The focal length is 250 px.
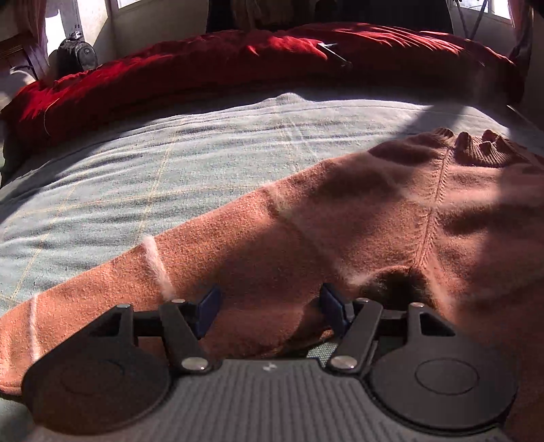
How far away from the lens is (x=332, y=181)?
0.228 m

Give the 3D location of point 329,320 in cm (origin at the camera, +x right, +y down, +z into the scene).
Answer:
(3.0, 4.5, 11.8)

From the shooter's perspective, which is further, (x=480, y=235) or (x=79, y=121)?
(x=79, y=121)

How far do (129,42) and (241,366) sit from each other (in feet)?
8.264

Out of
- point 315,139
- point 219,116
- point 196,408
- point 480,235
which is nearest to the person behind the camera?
point 196,408

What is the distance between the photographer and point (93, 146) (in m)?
0.399

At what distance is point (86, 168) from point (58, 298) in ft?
0.888

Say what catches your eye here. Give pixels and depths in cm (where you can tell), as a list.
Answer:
- grey-blue checked bedcover (170, 163): 29.9 cm
- bulky red quilt (238, 61): 46.5 cm
- black backpack (77, 56)

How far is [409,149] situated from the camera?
0.255 metres

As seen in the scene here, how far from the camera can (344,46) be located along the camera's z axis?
1.602ft

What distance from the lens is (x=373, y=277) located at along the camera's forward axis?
146mm

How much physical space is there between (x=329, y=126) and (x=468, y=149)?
20.1 centimetres

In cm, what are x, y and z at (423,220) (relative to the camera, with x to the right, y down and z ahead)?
(12.5, -0.7, 17.9)

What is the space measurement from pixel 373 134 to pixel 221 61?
38.1 centimetres

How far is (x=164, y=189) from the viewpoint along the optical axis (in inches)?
10.23

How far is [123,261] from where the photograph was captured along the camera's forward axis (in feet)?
0.593

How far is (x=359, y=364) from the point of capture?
0.060 metres

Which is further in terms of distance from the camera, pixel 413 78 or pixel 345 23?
pixel 345 23
